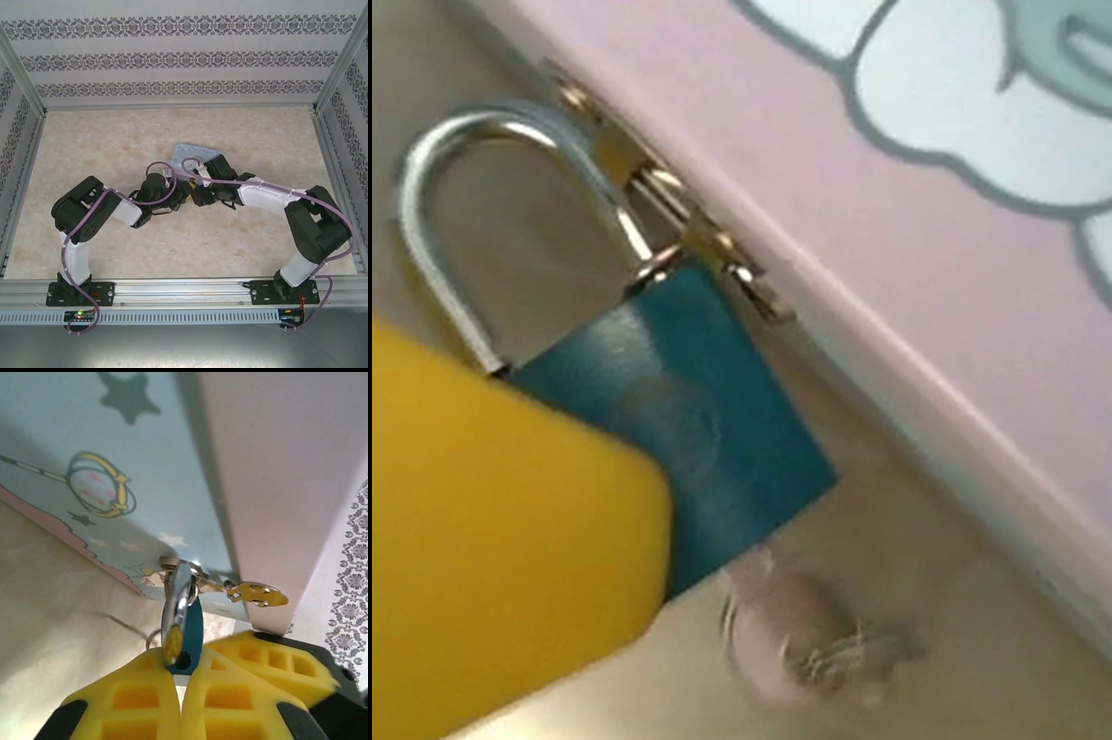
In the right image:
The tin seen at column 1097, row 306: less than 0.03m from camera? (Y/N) N
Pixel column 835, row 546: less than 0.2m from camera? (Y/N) Y
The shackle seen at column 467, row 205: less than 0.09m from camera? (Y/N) N
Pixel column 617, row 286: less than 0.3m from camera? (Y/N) Y
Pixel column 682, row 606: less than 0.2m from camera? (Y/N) Y
